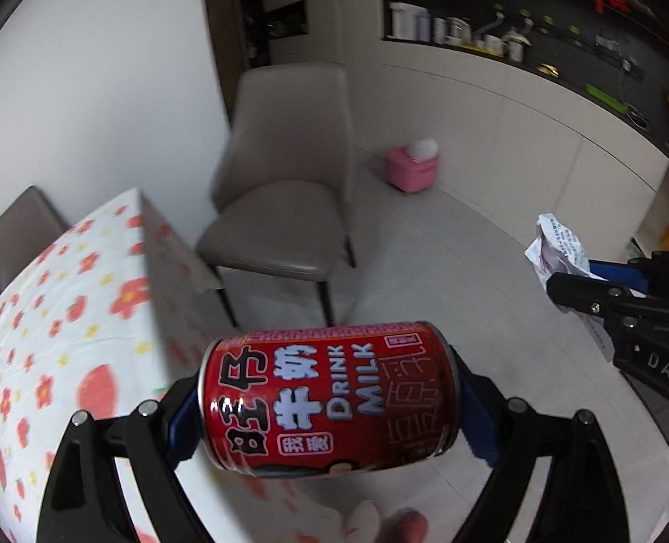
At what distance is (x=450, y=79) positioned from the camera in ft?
3.729

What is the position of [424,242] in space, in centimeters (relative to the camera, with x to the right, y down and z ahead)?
(46.4, -15.0, 136.2)

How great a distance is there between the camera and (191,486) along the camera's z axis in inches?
5.89

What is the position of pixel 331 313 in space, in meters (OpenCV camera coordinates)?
(-0.008, 0.132, 0.854)

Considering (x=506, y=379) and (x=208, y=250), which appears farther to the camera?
(x=506, y=379)

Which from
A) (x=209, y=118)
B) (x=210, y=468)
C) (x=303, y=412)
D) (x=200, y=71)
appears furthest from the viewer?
(x=209, y=118)

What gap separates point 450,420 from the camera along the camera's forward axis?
75 mm

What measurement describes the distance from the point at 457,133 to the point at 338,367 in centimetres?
164.6

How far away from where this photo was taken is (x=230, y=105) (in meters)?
2.734

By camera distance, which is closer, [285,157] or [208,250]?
[208,250]

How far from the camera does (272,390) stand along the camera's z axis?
75mm

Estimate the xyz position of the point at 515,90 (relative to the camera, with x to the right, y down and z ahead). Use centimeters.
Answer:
(86.2, -86.8, 88.3)

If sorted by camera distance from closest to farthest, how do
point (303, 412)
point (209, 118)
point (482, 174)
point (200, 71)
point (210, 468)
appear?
point (303, 412) < point (210, 468) < point (200, 71) < point (209, 118) < point (482, 174)

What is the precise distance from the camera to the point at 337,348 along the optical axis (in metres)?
0.086

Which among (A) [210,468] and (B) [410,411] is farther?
(A) [210,468]

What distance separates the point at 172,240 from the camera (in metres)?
0.618

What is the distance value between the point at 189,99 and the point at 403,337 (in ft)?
3.871

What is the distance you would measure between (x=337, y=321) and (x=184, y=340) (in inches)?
31.65

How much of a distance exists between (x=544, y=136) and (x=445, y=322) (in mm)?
1017

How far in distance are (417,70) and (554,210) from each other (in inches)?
43.35

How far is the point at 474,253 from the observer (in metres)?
1.296

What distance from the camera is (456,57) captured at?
1.015 metres

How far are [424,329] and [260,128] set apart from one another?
3.056 feet
